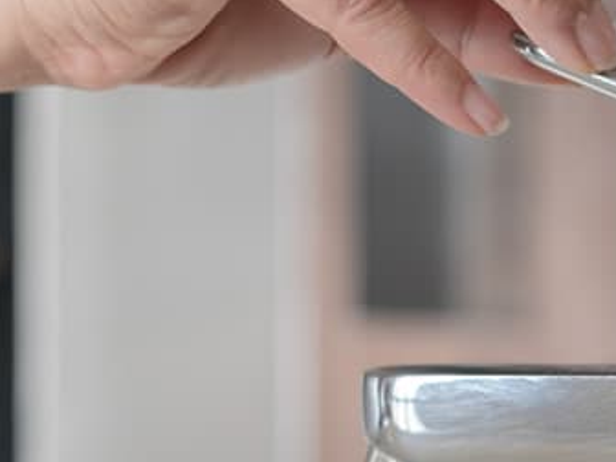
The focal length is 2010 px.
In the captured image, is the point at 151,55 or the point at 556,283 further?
the point at 556,283

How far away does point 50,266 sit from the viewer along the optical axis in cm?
238

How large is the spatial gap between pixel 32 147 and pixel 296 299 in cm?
36

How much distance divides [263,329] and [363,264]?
169 millimetres

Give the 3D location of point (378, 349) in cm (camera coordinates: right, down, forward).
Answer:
(8, 14, 236)

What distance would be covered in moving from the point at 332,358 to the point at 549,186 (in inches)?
13.5

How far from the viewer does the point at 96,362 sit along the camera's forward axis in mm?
2443

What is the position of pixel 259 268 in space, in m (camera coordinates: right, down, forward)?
(-0.06, 0.05, 2.45)

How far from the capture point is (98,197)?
95.4 inches

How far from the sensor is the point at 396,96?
2.31 metres

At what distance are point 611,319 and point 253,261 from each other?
463 millimetres

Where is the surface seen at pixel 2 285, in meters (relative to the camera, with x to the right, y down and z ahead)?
(-0.37, 0.07, 2.45)

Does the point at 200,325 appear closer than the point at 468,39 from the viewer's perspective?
No

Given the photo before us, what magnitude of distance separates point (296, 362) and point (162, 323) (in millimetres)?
181

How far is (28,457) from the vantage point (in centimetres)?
243

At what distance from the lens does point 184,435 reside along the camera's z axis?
2.51 meters

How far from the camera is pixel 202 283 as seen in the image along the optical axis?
248 centimetres

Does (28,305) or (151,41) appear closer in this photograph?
(151,41)

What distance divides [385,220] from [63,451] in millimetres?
482

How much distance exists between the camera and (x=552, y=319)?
224 centimetres

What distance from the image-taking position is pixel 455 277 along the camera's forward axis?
2.30m
